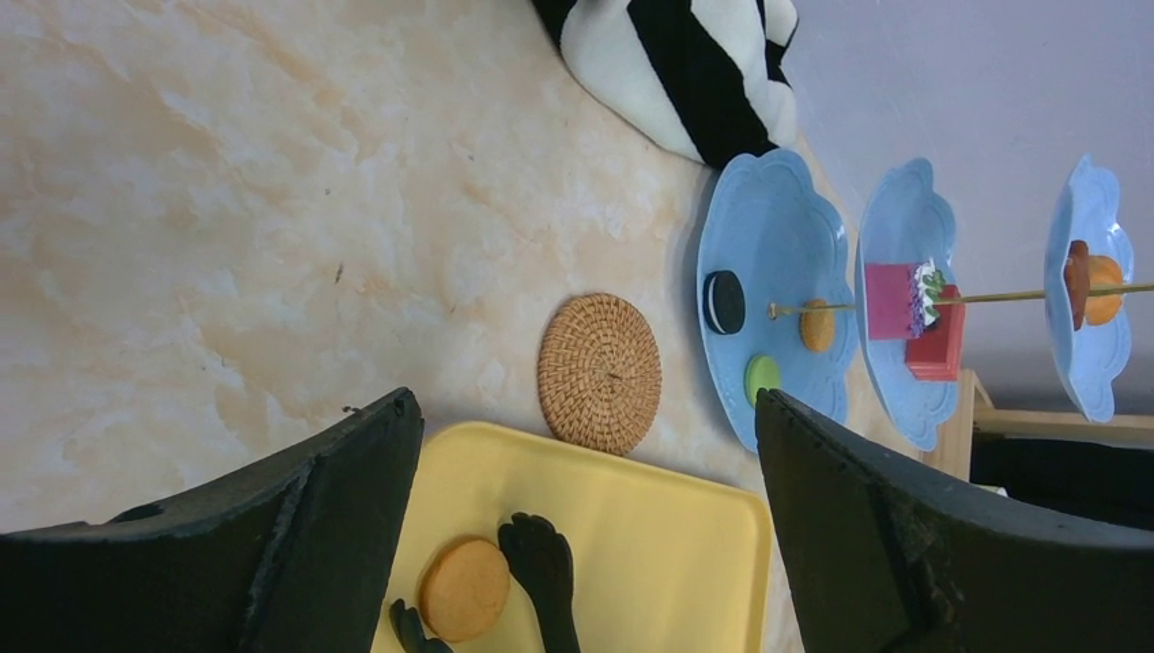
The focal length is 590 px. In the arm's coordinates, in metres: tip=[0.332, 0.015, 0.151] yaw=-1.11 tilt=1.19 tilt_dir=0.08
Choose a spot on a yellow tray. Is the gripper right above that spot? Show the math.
Yellow tray: at (667, 531)
Spot straight below the gripper: (364, 410)
Error right in the picture ≈ 0.200 m
Error up in the picture ≈ -0.070 m
Picture right, in the arm's axes = (cos(yaw), sin(yaw)) = (cos(-1.11), sin(-1.11)) = (0.445, -0.896)
Picture up, in the arm's axes = (-sin(yaw), cos(yaw)) = (0.896, 0.445)
Move = error right × picture right + error up × picture up = 0.200 × (0.445, -0.896) + (-0.070) × (0.896, 0.445) = (0.026, -0.210) m
Goal = tip + move = (0.332, 0.015) + (0.026, -0.210) = (0.358, -0.195) m
Length of the move = √(0.026² + (-0.210)²) = 0.212 m
Lined up (within 0.02 m)? 0.212 ≥ 0.02, so no
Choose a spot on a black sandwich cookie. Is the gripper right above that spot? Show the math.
Black sandwich cookie: at (723, 298)
Spot straight below the gripper: (364, 410)
Error right in the picture ≈ 0.248 m
Error up in the picture ≈ 0.085 m
Picture right, in the arm's axes = (cos(yaw), sin(yaw)) = (cos(-1.11), sin(-1.11)) = (0.445, -0.896)
Picture up, in the arm's axes = (-sin(yaw), cos(yaw)) = (0.896, 0.445)
Move = error right × picture right + error up × picture up = 0.248 × (0.445, -0.896) + 0.085 × (0.896, 0.445) = (0.187, -0.184) m
Goal = tip + move = (0.332, 0.015) + (0.187, -0.184) = (0.519, -0.169) m
Length of the move = √(0.187² + (-0.184)²) = 0.262 m
Lined up (within 0.02 m)? 0.262 ≥ 0.02, so no
